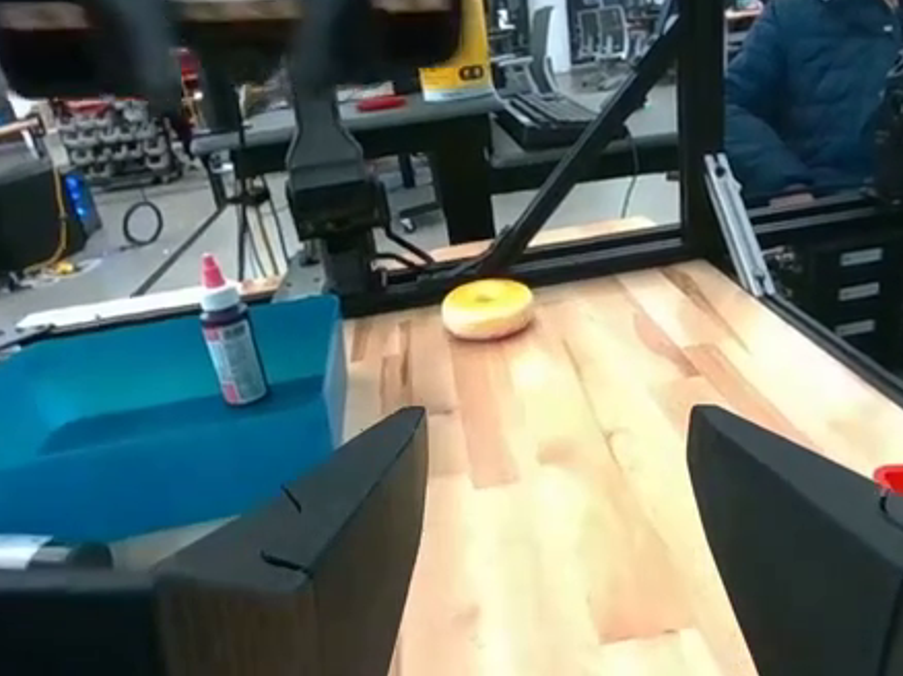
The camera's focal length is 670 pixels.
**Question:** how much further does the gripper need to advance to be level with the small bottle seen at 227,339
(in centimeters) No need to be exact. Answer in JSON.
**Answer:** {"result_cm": 37}

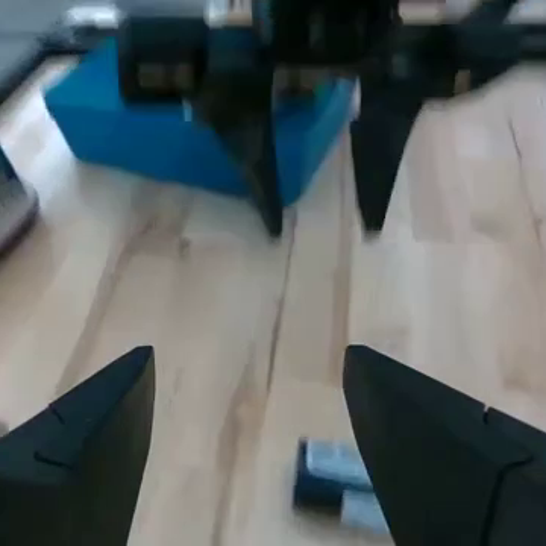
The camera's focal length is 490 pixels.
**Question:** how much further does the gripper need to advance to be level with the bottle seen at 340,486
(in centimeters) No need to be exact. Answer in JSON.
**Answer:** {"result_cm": 8}

